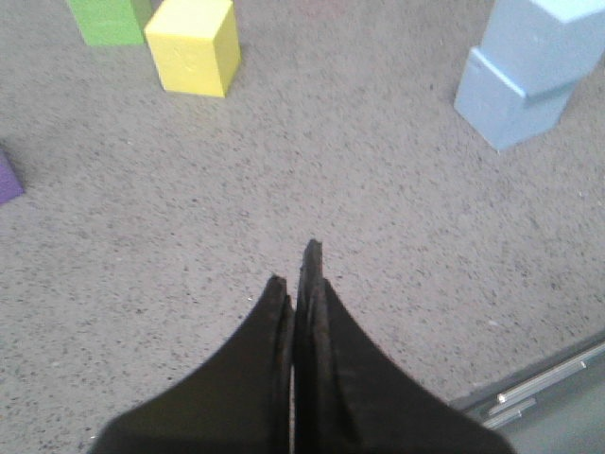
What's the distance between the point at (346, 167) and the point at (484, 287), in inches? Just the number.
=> 5.5
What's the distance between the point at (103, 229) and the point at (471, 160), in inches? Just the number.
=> 11.6
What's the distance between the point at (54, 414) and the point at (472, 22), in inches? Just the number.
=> 19.9
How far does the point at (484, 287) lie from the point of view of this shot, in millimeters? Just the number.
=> 315
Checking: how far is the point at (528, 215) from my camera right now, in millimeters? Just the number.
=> 349
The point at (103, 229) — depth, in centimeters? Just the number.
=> 35.1
